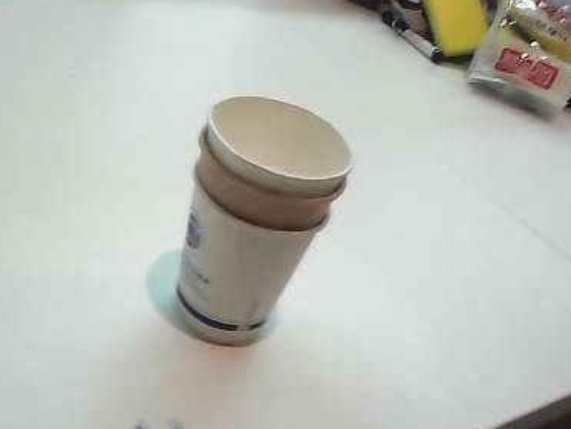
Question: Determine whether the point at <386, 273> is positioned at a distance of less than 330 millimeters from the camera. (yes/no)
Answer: No.

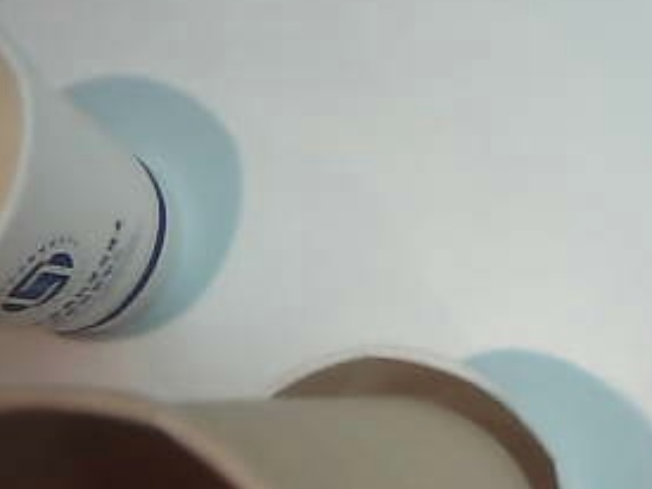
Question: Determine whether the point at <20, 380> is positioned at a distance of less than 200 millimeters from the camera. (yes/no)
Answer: No.

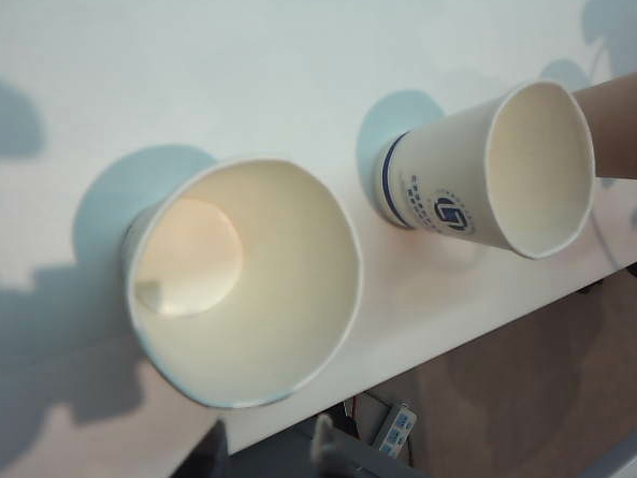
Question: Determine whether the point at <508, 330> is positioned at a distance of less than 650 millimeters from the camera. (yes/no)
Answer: No.

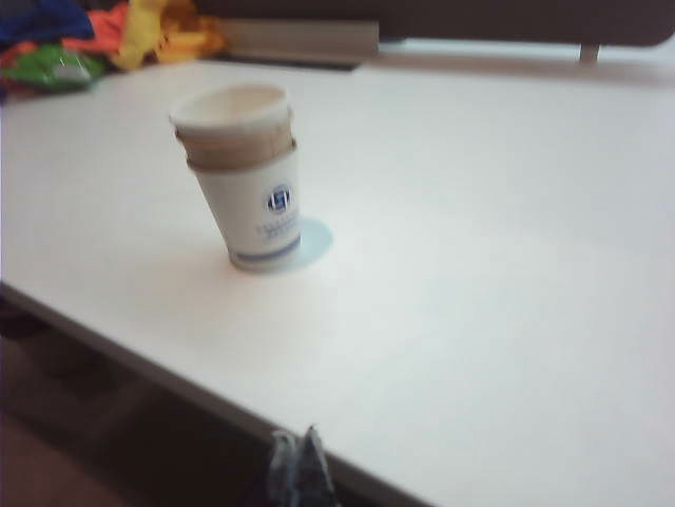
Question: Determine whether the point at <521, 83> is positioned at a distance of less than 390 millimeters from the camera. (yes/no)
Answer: No.

